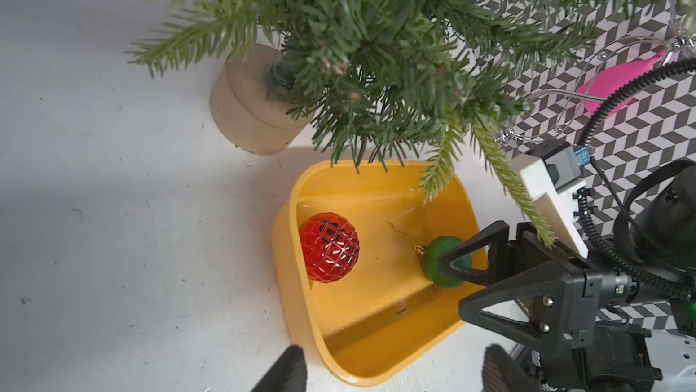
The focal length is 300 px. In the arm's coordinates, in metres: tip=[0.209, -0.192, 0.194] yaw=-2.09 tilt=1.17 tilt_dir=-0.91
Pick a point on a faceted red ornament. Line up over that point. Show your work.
Faceted red ornament: pixel (326, 232)
Where the gripper would land: (204, 364)
Error right in the image ≈ 0.063 m
Error up in the image ≈ 0.092 m
Image right, in the arm's axes = (cos(yaw), sin(yaw)) = (cos(-2.09), sin(-2.09)) = (-0.496, -0.868)
Image up, in the arm's axes = (-sin(yaw), cos(yaw)) = (0.868, -0.496)
Move = error right * image right + error up * image up = 0.063 * (-0.496, -0.868) + 0.092 * (0.868, -0.496) = (0.049, -0.100) m
Target = tip + move = (0.209, -0.192) + (0.049, -0.100) = (0.258, -0.292) m
Length of the move = sqrt(0.049^2 + (-0.100)^2) = 0.111 m
Lined up before the move (within 0.02 m)? 0.111 >= 0.02, so no
